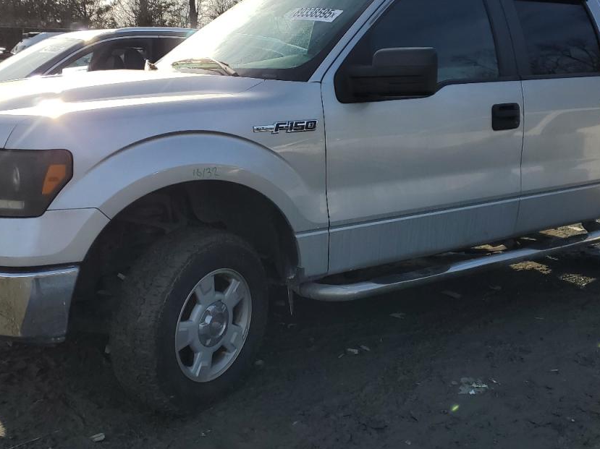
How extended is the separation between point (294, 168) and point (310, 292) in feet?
2.05

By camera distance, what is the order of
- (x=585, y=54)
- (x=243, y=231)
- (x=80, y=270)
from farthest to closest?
1. (x=585, y=54)
2. (x=243, y=231)
3. (x=80, y=270)

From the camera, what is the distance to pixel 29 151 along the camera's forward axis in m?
2.80

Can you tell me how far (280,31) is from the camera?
12.9 ft

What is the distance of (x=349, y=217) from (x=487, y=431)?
1.19 meters

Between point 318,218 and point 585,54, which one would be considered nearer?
point 318,218

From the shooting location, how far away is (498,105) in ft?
13.4

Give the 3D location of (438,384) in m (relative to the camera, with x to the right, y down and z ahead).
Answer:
(0.70, 0.80, 3.69)

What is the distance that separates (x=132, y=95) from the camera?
322 cm

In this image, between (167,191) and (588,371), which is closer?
(167,191)

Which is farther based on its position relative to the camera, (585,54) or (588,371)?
(585,54)

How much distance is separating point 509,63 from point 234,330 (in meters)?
2.25

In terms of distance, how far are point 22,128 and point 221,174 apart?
0.82 m

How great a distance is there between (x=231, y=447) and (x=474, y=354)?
1580mm

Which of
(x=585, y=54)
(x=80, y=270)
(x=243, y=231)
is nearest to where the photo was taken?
(x=80, y=270)

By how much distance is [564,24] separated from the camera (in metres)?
4.71

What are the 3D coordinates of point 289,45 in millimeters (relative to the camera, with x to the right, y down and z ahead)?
(-52, -923, 3766)

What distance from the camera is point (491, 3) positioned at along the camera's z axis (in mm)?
4304

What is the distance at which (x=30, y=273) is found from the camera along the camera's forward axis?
111 inches

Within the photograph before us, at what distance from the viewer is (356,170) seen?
3.61 m

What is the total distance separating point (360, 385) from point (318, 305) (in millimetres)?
1264

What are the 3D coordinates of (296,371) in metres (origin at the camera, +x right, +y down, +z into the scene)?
(-0.02, 0.77, 3.85)

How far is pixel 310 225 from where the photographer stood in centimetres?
351
